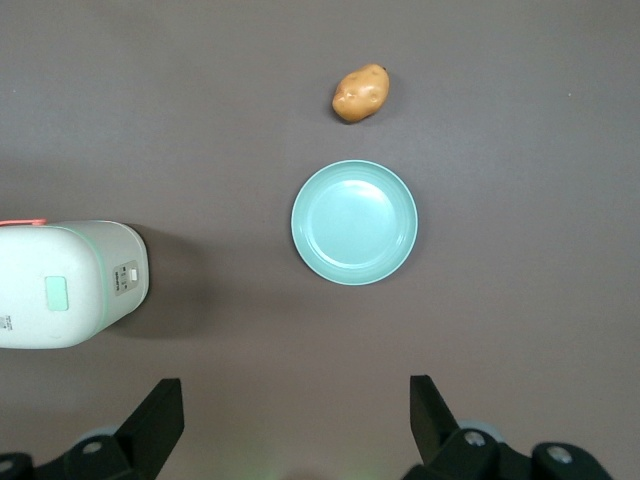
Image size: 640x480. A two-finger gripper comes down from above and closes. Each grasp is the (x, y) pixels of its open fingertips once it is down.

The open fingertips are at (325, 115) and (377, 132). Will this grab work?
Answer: No

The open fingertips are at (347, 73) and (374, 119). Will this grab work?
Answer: Yes

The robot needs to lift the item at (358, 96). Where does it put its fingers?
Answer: [[348, 70], [374, 121]]

